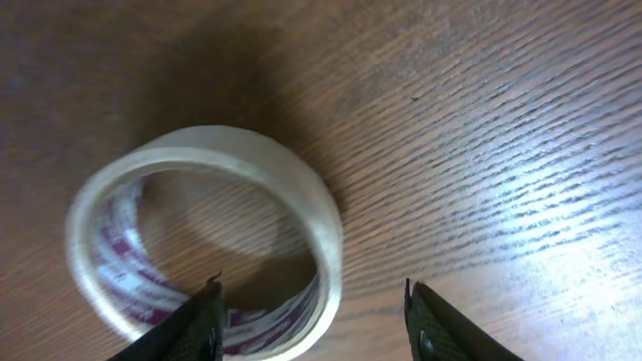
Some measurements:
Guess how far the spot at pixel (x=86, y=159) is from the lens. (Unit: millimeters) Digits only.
120

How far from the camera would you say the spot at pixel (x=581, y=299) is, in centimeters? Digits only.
12.7

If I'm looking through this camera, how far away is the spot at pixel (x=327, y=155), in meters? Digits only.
0.111

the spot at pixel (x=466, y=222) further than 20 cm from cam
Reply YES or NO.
NO

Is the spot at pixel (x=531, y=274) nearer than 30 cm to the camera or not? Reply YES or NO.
YES

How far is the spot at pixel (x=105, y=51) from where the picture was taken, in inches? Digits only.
4.1

